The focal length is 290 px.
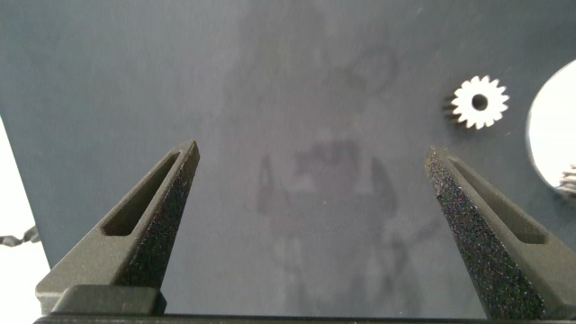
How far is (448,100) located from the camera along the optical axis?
269 millimetres

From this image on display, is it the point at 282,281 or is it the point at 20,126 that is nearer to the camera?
the point at 282,281

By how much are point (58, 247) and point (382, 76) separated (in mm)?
398

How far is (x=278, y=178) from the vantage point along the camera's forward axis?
29.5cm

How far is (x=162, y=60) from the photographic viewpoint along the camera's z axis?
300 millimetres

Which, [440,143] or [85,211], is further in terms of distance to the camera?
[85,211]

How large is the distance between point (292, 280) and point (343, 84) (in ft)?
0.67

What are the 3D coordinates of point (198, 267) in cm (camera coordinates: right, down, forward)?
(-9.6, 11.4, 31.2)

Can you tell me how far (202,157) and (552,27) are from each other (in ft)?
1.12

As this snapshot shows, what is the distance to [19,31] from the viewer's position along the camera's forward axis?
317 mm

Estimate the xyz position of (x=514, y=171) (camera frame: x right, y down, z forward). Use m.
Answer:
(0.209, 0.009, 0.267)

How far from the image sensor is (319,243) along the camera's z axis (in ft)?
0.97

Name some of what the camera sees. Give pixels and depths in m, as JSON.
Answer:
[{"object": "loose gear", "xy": [479, 101], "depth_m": 0.251}]

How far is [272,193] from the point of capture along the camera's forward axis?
0.973 feet

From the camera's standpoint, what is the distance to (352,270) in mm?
293

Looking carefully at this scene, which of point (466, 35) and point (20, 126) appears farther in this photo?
point (20, 126)

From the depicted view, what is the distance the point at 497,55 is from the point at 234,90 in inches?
9.71

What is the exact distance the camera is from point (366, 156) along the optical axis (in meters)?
0.28
